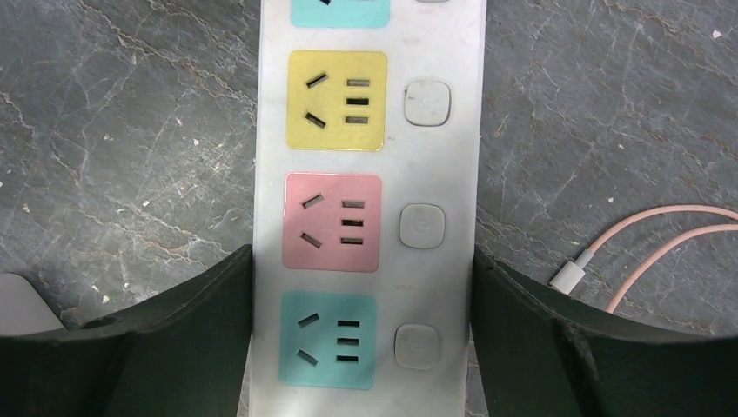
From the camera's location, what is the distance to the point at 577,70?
0.17m

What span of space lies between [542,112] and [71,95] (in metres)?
0.20

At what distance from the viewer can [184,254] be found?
0.517 ft

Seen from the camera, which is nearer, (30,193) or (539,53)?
(30,193)

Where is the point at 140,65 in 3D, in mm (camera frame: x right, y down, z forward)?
(-93, -59, 153)

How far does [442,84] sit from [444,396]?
105 millimetres

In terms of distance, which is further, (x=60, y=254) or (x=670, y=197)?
(x=670, y=197)

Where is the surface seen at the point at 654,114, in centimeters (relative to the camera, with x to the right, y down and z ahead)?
(13.9, -4.6, 18.1)

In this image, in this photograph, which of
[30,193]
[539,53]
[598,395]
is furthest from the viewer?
[539,53]

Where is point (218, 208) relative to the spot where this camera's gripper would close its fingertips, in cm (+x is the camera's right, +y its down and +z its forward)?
(-6.1, -1.7, 0.9)

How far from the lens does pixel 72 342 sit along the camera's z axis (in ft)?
0.17

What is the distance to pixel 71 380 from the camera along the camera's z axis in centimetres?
5.4

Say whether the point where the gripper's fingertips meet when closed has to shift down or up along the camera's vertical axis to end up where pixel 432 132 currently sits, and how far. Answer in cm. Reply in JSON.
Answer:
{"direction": "up", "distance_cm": 4.3}

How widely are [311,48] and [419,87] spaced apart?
38 millimetres

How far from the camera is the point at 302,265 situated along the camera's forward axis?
0.13 metres

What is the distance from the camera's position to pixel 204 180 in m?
0.16

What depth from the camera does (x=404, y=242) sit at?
12.7cm

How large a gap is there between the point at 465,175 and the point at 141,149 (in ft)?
0.42

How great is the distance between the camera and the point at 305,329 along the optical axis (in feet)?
0.42

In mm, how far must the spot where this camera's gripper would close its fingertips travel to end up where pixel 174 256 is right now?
80

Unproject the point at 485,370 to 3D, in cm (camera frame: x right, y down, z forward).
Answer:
(3.9, 5.3, 12.2)

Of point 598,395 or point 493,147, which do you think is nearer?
point 598,395

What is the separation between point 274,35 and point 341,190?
0.185 feet

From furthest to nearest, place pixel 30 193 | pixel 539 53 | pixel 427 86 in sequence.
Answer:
pixel 539 53, pixel 30 193, pixel 427 86

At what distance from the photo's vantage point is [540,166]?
17.5cm

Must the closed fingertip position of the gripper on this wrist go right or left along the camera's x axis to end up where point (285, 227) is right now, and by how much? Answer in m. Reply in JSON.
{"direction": "left", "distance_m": 0.026}
